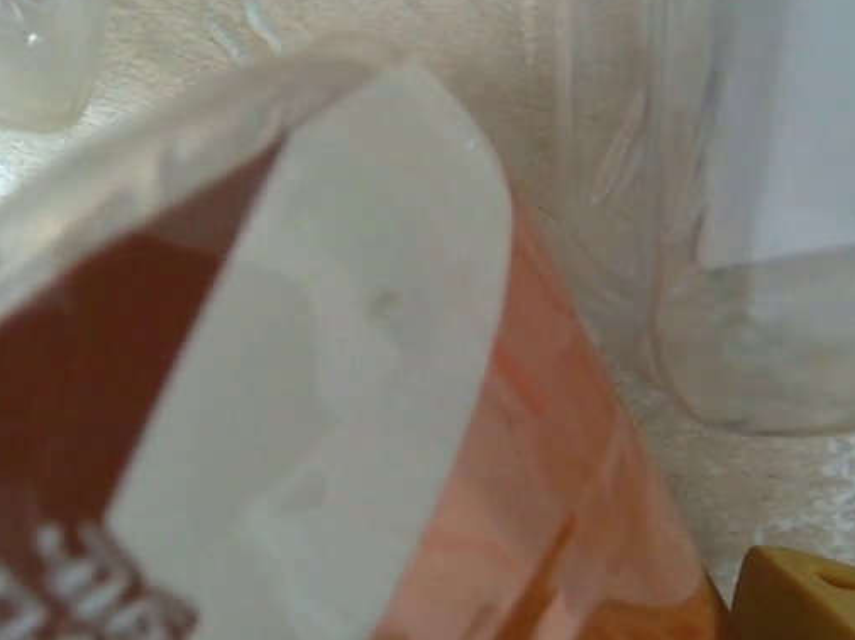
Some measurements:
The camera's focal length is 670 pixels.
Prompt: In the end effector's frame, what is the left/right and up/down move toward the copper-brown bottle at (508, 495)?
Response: right 0.005m, up 0.031m

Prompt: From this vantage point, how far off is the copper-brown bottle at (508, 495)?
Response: 0.063m

